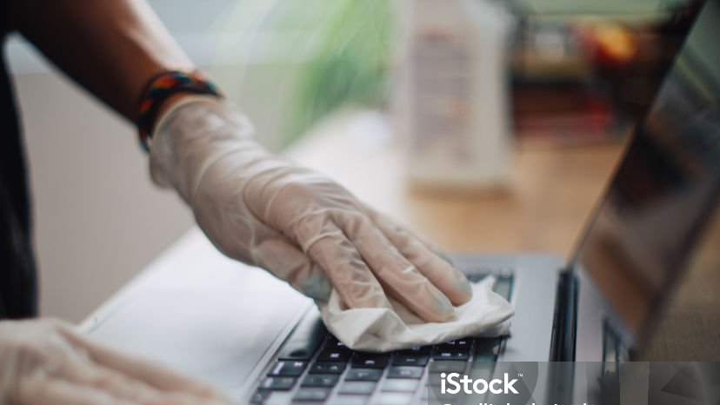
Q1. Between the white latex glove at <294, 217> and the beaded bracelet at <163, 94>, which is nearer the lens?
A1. The white latex glove.

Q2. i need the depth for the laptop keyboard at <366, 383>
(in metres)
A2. 0.484 metres.

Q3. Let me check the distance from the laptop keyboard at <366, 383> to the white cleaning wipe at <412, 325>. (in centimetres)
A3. 6.3 centimetres.

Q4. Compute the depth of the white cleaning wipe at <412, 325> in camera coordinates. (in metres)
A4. 0.539 metres.

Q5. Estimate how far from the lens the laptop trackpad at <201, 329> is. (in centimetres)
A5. 56.4 centimetres.

